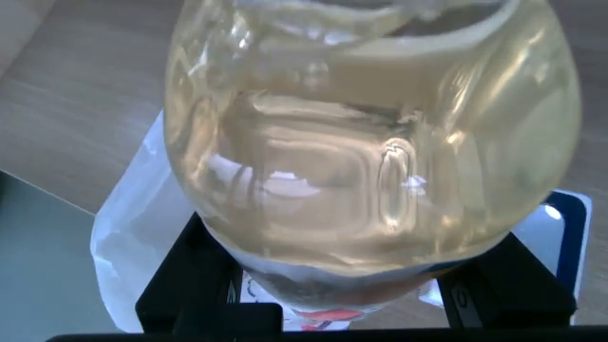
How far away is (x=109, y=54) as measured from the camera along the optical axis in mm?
485

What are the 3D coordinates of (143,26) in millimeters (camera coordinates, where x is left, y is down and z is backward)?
(252, -228, -491)

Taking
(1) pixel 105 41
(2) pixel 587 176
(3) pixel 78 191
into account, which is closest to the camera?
(2) pixel 587 176

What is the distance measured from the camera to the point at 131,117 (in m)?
0.431

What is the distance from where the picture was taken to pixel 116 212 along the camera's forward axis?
273mm

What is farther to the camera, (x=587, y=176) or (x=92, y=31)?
(x=92, y=31)

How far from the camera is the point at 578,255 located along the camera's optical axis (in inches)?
8.65

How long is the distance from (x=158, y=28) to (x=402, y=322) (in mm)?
518

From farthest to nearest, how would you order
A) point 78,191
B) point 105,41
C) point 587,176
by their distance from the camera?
point 105,41, point 78,191, point 587,176

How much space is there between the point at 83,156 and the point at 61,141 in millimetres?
54

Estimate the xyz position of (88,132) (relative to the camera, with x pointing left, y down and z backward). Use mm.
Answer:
(302, -52, -437)

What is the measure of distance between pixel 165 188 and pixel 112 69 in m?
0.293

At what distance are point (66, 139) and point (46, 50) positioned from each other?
7.91 inches

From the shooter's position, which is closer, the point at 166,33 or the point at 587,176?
the point at 587,176

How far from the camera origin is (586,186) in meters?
0.286

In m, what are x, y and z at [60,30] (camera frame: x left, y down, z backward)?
(0.418, -0.239, -0.534)

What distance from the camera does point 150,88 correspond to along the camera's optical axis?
0.441 m

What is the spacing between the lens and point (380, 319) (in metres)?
0.285

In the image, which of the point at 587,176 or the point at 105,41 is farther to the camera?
the point at 105,41

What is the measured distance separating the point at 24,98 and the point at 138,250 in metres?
0.410

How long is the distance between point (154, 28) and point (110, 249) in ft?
1.209

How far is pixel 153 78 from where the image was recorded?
0.447m

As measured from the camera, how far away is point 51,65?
507 millimetres
